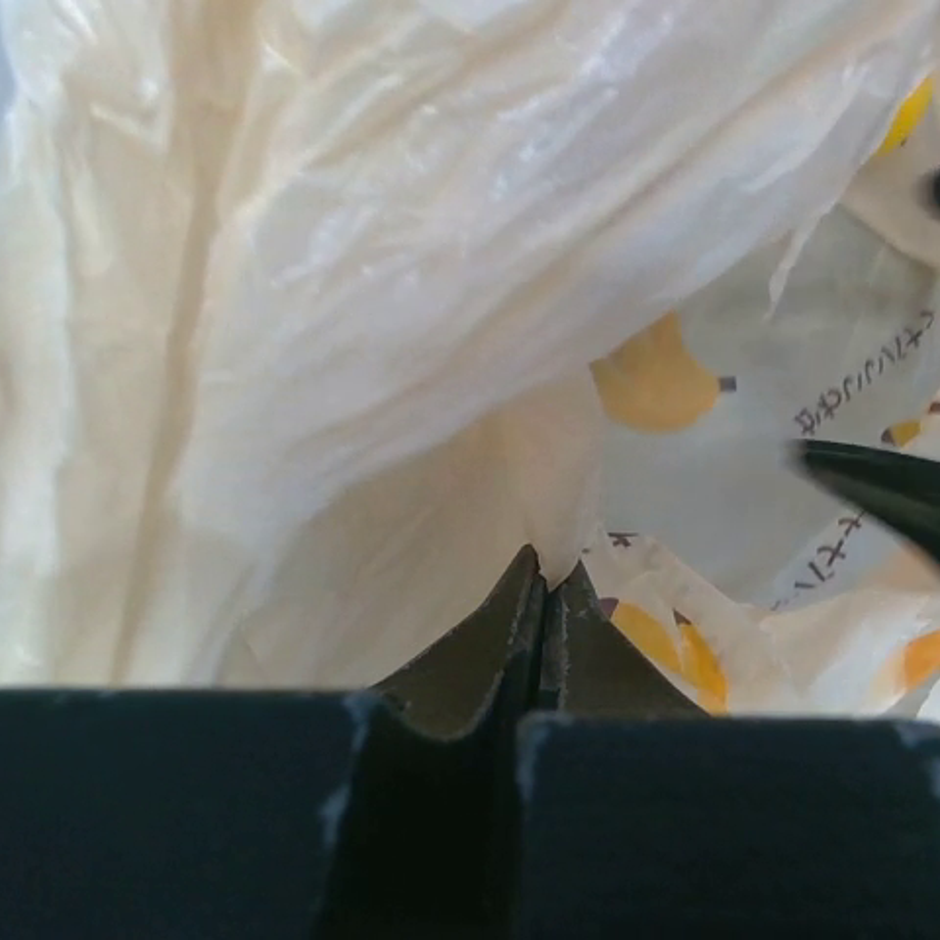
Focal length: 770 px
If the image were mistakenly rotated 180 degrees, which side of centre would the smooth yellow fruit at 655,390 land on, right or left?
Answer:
Left
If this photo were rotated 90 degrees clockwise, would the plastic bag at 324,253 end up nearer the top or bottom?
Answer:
Top
